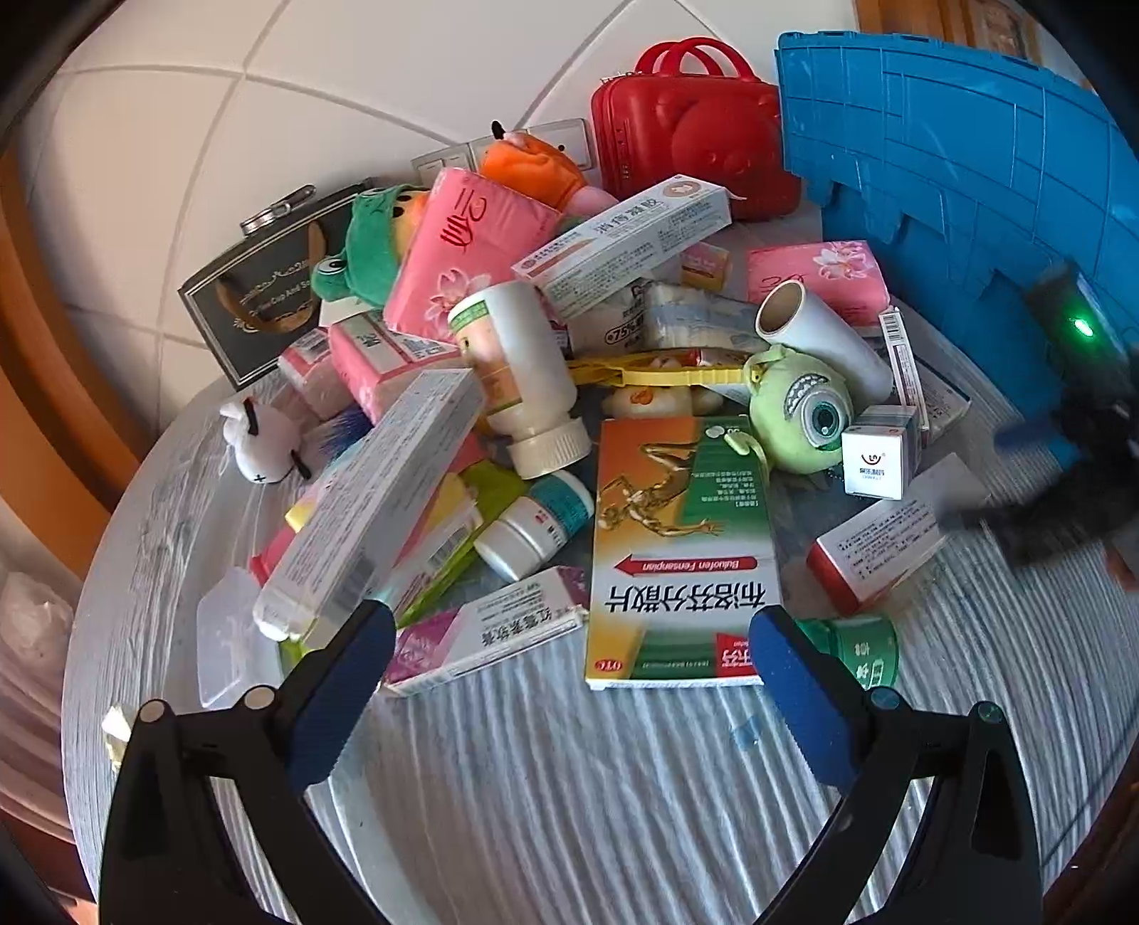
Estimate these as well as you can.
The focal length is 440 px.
Is the sign of range_to(the orange plush at x=531, y=168) minus range_to(the white roll) negative or positive? positive
In photo terms, if a rope tied to the green jar is pulled leftwards, does the green jar move toward the centre or away from the centre? toward the centre
Where should a robot be, right or left of the green jar, to pull it away from the side edge of the picture it's nearest? left
Compared with the orange plush at x=531, y=168, which side edge of the frame is the green one-eyed plush at x=801, y=410 closer to, left or right? right
Is the red-ended box at x=880, y=545 neither left of the centre nor in the exact middle of the photo? yes
